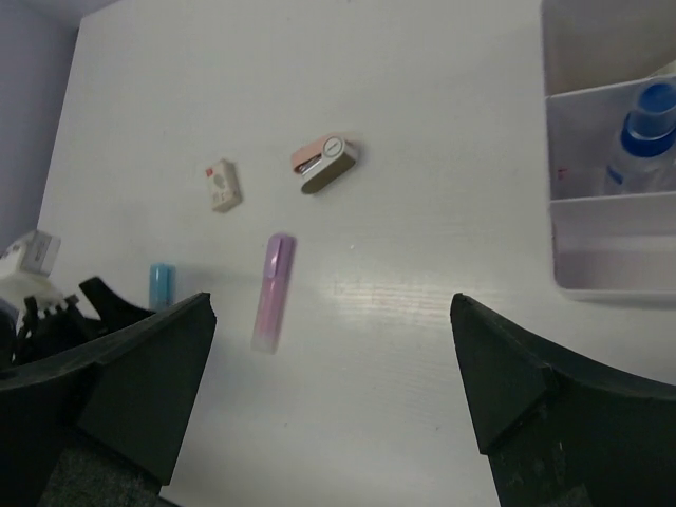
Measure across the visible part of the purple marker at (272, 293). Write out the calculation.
Real size: about 11.8 cm
Opposite edges: (263, 351), (283, 233)
Size in pixels = sqrt((283 - 263)^2 + (351 - 233)^2) = 120 px
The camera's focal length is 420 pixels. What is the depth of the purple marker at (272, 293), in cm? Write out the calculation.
Depth = focal length * real size / size in pixels = 420 * 11.8 / 120 = 41.3 cm
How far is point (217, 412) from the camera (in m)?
0.43
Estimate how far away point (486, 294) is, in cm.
31.7
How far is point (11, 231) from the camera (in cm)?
69.5
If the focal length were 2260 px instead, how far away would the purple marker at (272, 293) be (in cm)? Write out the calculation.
Depth = focal length * real size / size in pixels = 2260 * 11.8 / 120 = 222.2 cm
